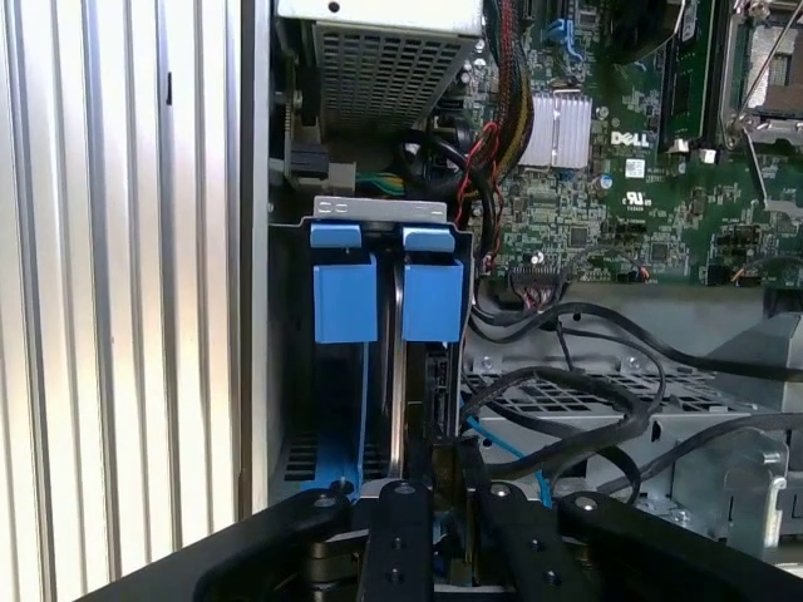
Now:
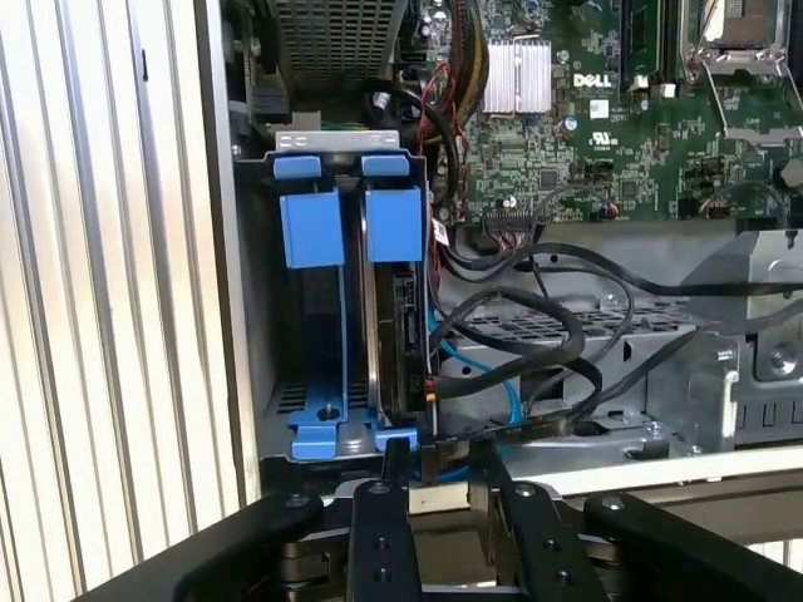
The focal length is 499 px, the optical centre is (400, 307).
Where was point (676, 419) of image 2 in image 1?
[707, 509]
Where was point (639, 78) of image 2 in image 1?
[679, 142]
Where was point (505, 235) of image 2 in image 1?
[530, 291]
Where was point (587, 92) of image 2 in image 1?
[624, 150]
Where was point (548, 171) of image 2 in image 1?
[579, 228]
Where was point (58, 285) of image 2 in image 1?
[58, 311]
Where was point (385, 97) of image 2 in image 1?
[420, 145]
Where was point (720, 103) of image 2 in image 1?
[760, 172]
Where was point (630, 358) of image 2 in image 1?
[659, 438]
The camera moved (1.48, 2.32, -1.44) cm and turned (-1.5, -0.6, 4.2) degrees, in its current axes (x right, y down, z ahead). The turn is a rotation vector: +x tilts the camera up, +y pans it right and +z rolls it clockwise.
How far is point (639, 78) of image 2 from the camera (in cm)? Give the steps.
In image 1: (679, 142)
Lens distortion: small
Corrected for the turn = (679, 142) rotated by (1.5, 0.6, -4.2) degrees = (675, 106)
Disparity in x = 675 − 639 = 36 px
Pixels from centre = 675 − 400 = 275 px
Depth = (focal length × move right − pixels from centre × move ahead) ÷ disparity = (499 × 1.48 − 275 × (-1.44)) ÷ 36 = (738.52 − (-396)) ÷ 36 = 1134.52 ÷ 36 = 31.5 cm
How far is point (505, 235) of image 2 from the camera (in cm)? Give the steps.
In image 1: (530, 291)
Lens distortion: small
Corrected for the turn = (530, 291) rotated by (1.5, 0.6, -4.2) degrees = (534, 268)
Disparity in y = 268 − 235 = 33 px
Pixels from centre = 268 − 307 = -39 px
Depth = (focal length × move down − pixels from centre × move ahead) ÷ disparity = (499 × 2.32 − (-39) × (-1.44)) ÷ 33 = (1157.68 − 56.16) ÷ 33 = 1101.52 ÷ 33 = 33.4 cm
